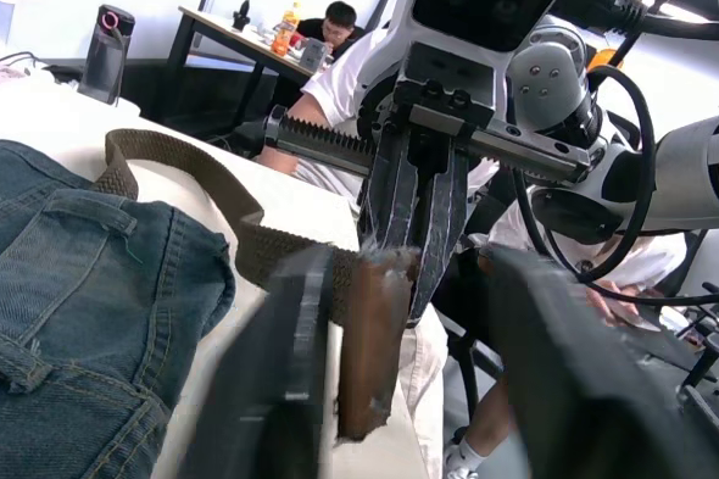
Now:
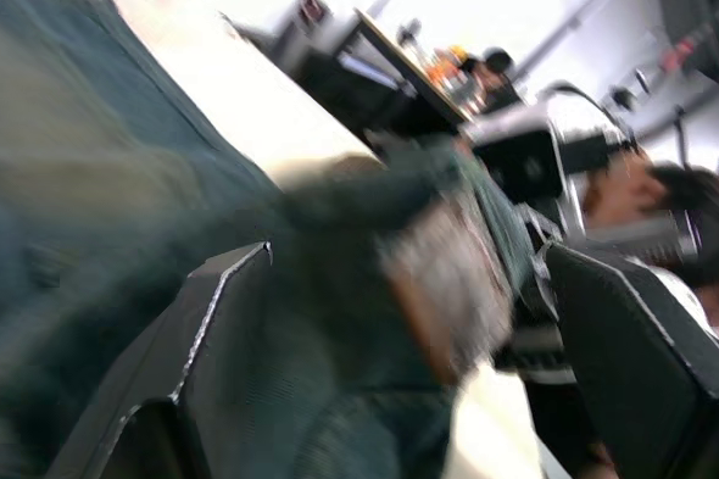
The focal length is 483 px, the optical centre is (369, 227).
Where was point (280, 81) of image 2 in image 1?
[81, 102]
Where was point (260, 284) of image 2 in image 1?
on the gripper
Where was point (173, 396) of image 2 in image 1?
on the gripper
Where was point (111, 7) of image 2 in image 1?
out of view
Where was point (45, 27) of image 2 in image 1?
out of view
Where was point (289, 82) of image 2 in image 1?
[92, 101]
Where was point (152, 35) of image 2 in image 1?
out of view
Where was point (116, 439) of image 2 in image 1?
on the gripper
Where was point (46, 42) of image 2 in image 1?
out of view
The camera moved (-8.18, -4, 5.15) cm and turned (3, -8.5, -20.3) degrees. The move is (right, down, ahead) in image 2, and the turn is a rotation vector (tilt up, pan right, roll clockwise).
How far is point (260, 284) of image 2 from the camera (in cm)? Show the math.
Match in image 1: it moves with the camera, so can't triangulate
Estimated depth: about 9.6 cm
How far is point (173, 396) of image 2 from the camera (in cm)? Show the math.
Match in image 1: it moves with the camera, so can't triangulate
Estimated depth: about 5.8 cm
